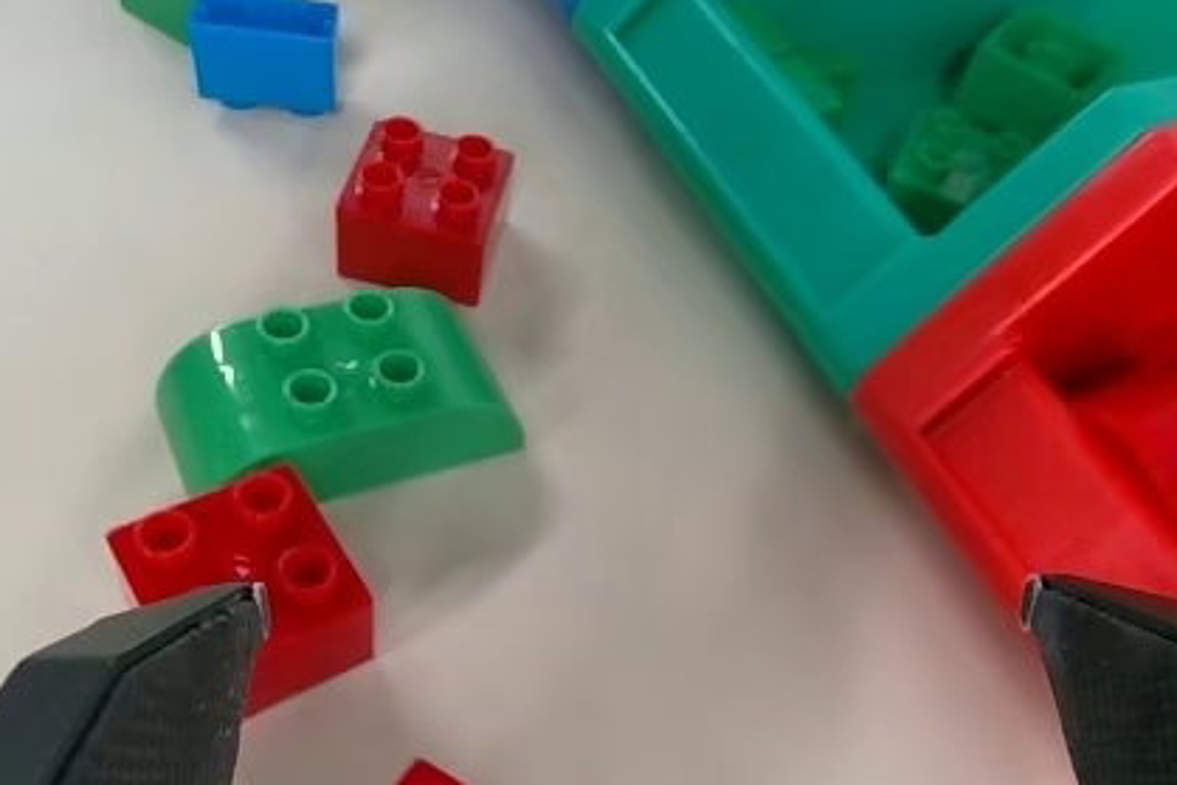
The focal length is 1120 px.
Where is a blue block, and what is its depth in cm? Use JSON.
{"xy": [263, 46], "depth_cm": 25.4}
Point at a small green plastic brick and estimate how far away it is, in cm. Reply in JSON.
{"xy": [370, 389], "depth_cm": 20.2}
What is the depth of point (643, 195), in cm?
27.8
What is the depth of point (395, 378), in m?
0.207
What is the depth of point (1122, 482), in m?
0.179
